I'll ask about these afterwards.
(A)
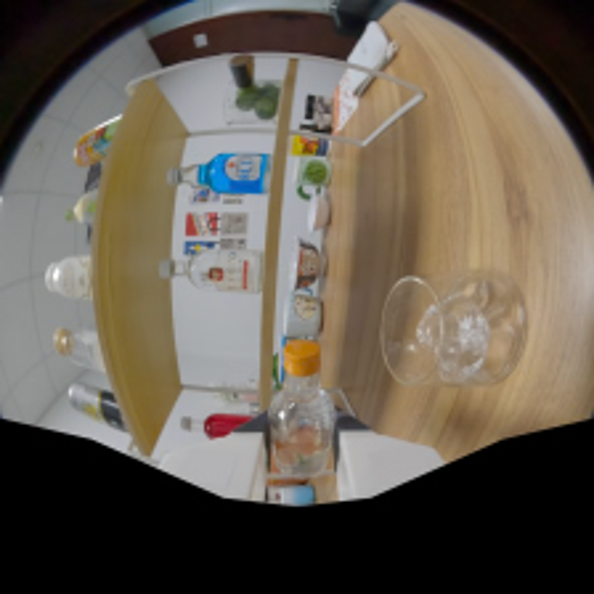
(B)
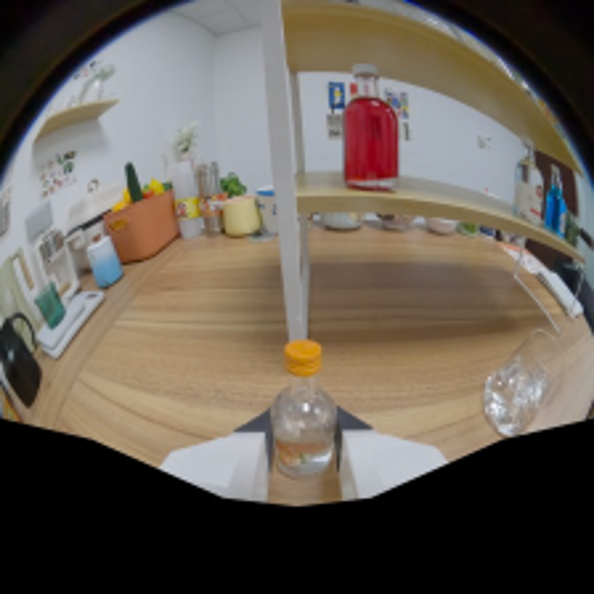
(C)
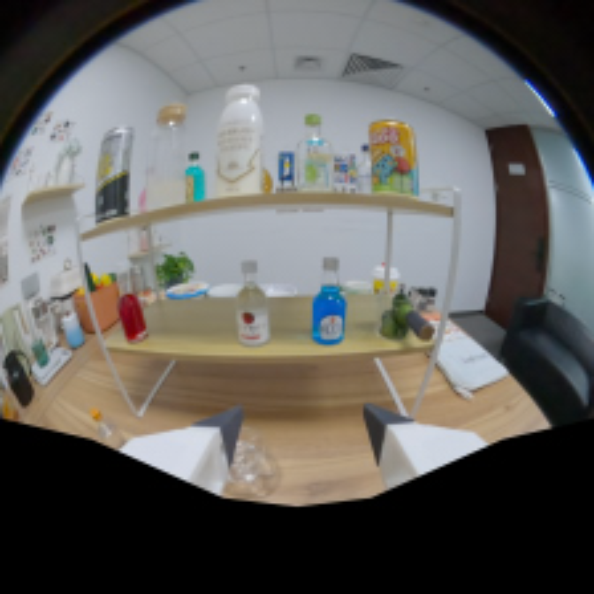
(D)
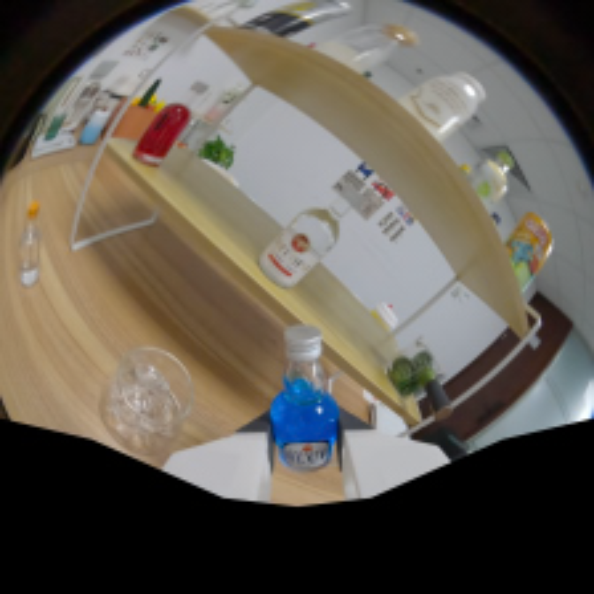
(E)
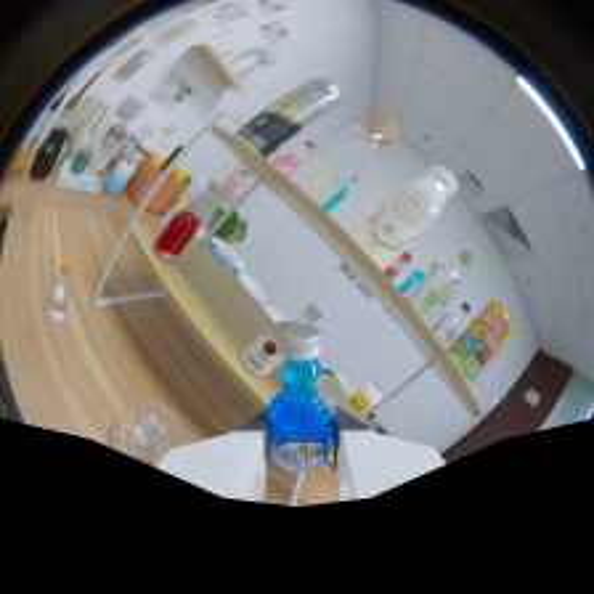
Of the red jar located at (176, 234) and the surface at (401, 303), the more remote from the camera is the red jar located at (176, 234).
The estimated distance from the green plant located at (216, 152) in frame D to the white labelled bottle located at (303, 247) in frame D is 132.8 centimetres.
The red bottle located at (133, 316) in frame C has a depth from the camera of 25.9 centimetres.
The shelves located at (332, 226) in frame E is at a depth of 19.3 centimetres.
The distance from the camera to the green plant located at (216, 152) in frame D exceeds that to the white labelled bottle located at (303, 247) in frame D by 92.8 centimetres.
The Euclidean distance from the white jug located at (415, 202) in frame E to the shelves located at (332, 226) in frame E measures 8.9 centimetres.
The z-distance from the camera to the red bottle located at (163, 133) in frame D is 14.3 centimetres.
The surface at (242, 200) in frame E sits 40.6 centimetres from the camera.
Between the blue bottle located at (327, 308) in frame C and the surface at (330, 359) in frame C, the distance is 5.8 centimetres.
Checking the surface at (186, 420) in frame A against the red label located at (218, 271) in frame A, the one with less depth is the red label located at (218, 271) in frame A.
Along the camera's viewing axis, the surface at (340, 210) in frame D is 16.9 centimetres out.
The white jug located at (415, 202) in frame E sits 19.1 centimetres from the camera.
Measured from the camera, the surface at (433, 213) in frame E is 19.6 centimetres away.
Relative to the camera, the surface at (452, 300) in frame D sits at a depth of 200.6 centimetres.
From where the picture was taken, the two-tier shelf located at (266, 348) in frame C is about 26.8 centimetres away.
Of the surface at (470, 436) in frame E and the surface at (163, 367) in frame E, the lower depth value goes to the surface at (163, 367) in frame E.
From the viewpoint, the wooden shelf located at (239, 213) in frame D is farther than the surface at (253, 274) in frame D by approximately 7.5 centimetres.
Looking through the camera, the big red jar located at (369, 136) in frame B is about 10.9 centimetres away.
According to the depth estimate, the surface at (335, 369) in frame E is 210.4 centimetres from the camera.
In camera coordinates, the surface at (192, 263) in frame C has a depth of 143.0 centimetres.
